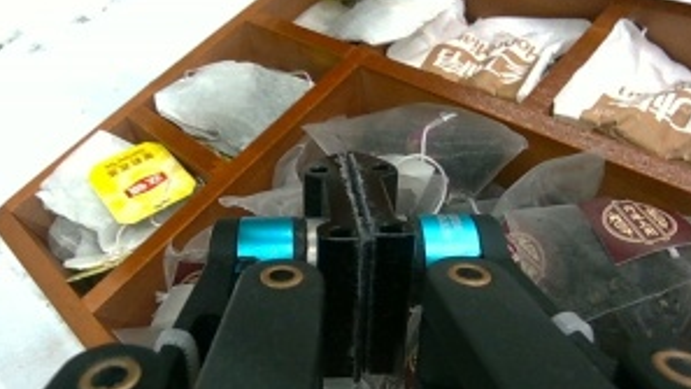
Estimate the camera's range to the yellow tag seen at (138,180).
I'd estimate 168mm.
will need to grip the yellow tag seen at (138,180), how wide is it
Looks like 27mm.
